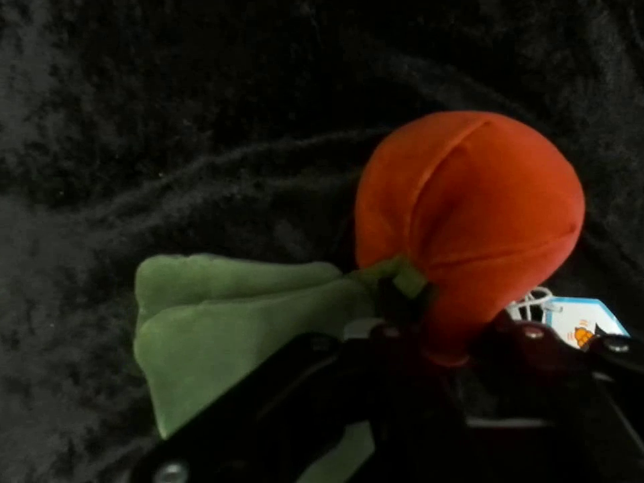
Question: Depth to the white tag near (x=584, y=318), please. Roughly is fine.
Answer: 0.19 m

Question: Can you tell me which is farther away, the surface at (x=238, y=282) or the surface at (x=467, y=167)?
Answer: the surface at (x=238, y=282)

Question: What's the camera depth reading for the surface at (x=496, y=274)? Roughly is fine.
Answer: 0.13 m

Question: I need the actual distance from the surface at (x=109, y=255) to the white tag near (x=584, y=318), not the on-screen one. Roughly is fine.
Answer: 0.19 m

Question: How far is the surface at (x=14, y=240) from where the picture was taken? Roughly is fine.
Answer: 0.20 m

